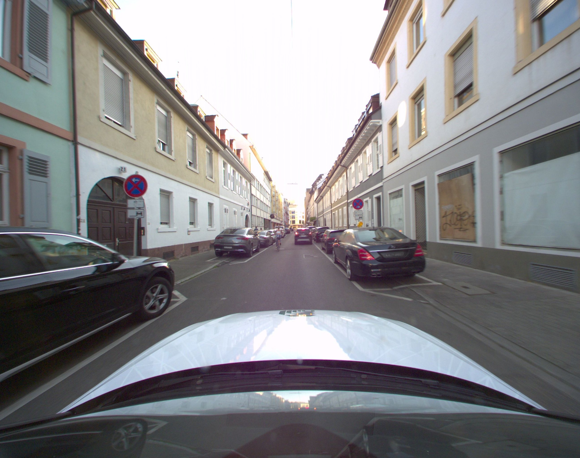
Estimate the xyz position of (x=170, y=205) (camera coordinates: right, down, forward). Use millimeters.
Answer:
(-6170, -1106, 10822)

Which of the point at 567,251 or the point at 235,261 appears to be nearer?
the point at 567,251

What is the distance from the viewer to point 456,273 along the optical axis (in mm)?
6159

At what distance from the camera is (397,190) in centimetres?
1154

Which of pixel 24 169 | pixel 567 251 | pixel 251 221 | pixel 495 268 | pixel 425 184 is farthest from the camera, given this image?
pixel 251 221

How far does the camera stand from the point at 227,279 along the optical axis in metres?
6.93

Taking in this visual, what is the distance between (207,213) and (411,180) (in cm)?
1247

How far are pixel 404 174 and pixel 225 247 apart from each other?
9766mm

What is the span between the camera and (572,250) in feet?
13.9

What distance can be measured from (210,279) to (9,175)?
5.04 metres

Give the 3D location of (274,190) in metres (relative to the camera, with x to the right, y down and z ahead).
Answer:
(-5.78, -10.94, 64.00)

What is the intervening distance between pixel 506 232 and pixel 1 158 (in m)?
12.3

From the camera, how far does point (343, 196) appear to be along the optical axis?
25.2 meters

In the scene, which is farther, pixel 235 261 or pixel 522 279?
pixel 235 261

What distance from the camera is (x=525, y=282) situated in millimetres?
4940

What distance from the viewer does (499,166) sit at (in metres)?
5.70

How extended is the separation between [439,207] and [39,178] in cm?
1193

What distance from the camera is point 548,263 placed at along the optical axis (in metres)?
4.62

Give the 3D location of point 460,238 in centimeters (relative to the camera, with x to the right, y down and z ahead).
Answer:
(547, 36, 714)

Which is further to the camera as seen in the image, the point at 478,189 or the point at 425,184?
the point at 425,184

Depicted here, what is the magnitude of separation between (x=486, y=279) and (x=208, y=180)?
603 inches

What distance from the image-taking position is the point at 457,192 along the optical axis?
23.7 ft

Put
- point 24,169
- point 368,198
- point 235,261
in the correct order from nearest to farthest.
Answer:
point 24,169 < point 235,261 < point 368,198
